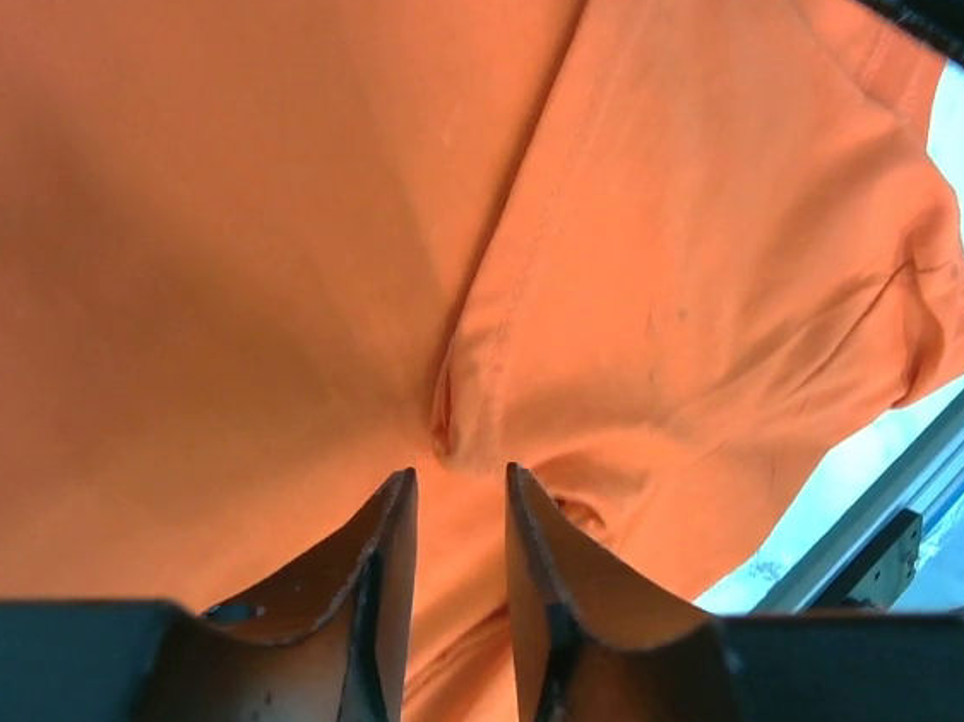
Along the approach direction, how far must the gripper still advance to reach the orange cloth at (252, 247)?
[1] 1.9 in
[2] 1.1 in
2
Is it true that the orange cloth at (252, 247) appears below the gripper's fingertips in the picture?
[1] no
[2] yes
1
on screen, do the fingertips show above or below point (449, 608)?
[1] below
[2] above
2
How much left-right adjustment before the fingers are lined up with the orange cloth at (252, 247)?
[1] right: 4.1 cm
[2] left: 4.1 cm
2
